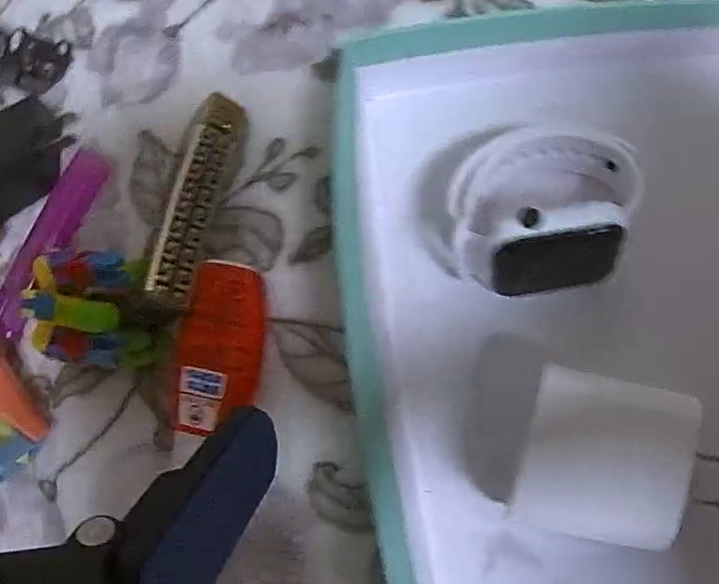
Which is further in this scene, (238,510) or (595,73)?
(595,73)

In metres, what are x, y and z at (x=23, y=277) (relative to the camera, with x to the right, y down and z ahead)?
(-0.136, -0.002, 0.200)

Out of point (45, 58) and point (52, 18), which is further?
point (52, 18)

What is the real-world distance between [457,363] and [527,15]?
0.114m

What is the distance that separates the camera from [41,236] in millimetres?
204

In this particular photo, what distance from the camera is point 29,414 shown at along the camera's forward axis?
0.177 m

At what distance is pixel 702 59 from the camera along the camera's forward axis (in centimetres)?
17.5

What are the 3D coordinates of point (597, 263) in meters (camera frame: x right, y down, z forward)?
(0.065, -0.007, 0.146)

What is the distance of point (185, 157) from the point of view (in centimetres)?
18.2

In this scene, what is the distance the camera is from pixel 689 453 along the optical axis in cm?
11.7

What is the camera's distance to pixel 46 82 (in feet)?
0.781

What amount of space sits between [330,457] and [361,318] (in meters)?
0.047

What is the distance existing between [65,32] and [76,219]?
122 millimetres

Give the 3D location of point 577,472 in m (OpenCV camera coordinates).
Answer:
(0.049, 0.043, 0.122)

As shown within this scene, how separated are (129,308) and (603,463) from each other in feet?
0.453

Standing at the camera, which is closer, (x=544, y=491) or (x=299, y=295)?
(x=544, y=491)

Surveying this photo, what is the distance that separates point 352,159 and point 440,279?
0.045 meters

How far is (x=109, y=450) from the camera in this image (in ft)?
0.594

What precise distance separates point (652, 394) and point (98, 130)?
0.233m

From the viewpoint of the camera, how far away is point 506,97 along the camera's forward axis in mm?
186

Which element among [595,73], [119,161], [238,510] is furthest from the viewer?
[119,161]

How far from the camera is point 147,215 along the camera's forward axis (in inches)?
8.08

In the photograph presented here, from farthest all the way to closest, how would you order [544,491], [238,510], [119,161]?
[119,161]
[544,491]
[238,510]
